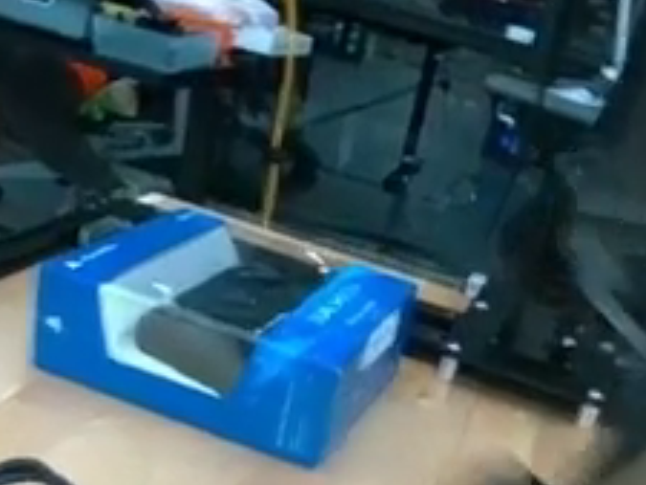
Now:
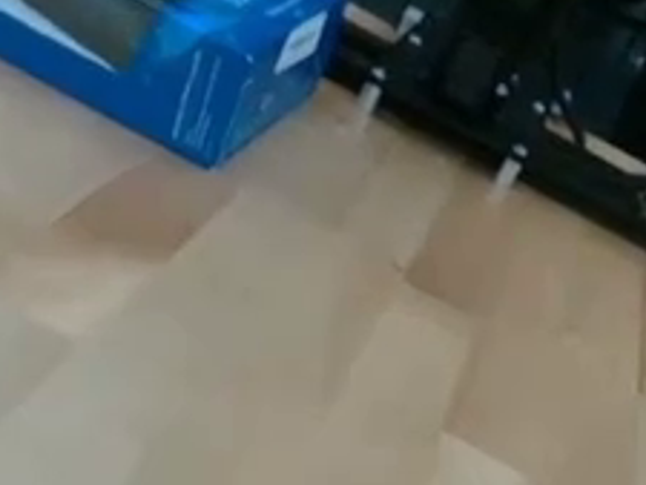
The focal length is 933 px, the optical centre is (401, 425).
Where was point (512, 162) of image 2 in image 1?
[590, 407]
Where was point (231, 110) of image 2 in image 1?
[326, 415]
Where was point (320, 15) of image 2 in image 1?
[394, 312]
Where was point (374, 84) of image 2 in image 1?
[450, 356]
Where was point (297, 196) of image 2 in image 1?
[393, 479]
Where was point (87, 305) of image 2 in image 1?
out of view
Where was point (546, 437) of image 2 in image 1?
out of view
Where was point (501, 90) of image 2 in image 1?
[567, 342]
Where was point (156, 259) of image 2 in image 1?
out of view
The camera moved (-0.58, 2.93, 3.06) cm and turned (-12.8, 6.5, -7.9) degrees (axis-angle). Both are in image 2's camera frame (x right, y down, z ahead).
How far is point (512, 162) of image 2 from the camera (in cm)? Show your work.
Same point in image 1: (590, 407)
Lens distortion: small
Corrected for the turn = (590, 407) rotated by (12.8, -6.5, 7.9) degrees = (500, 216)
Disparity in y = 216 - 162 = 54 px
Pixels from centre = 216 - 425 = -209 px
Depth = (focal length * move down - pixels from centre * move ahead) / disparity = (933 * 2.93 - (-209) * 3.06) / 54 = (2733.69 - (-639.54)) / 54 = 3373.23 / 54 = 62.5 cm
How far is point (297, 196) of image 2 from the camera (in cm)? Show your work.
Same point in image 1: (393, 479)
Lens distortion: small
Corrected for the turn = (393, 479) rotated by (12.8, -6.5, 7.9) degrees = (293, 260)
Disparity in y = 260 - 196 = 64 px
Pixels from centre = 260 - 425 = -165 px
Depth = (focal length * move down - pixels from centre * move ahead) / disparity = (933 * 2.93 - (-165) * 3.06) / 64 = (2733.69 - (-504.9)) / 64 = 3238.59 / 64 = 50.6 cm
